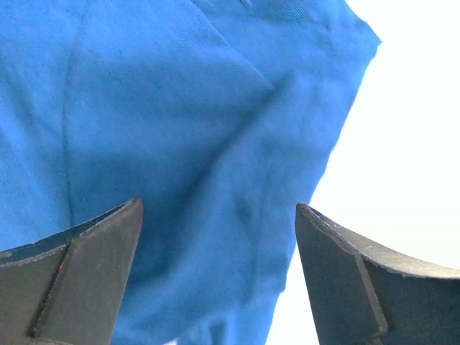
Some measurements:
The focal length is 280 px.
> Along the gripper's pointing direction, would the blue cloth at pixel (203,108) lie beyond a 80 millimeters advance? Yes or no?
No
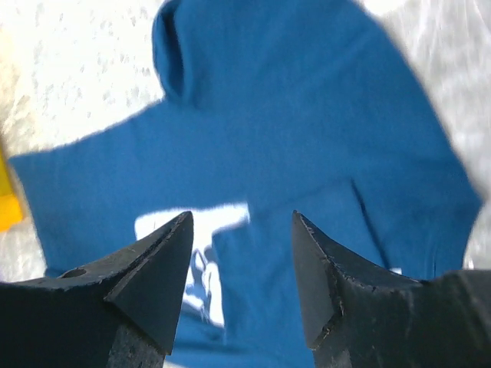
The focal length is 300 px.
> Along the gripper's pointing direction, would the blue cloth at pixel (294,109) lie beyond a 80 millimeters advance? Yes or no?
Yes
